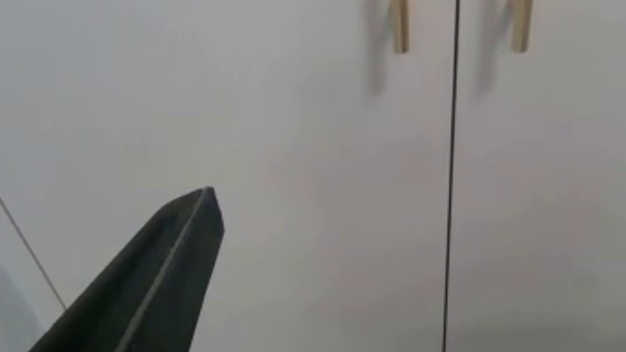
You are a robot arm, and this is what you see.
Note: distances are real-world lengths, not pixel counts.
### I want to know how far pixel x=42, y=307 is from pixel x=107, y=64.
11.3 in

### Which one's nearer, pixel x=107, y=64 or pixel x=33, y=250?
pixel x=107, y=64

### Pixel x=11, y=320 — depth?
23.8 in

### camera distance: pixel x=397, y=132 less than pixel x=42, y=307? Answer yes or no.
yes

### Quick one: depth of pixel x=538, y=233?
22.4 in

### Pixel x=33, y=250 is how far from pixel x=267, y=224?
9.5 in

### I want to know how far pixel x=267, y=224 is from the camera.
23.5 in

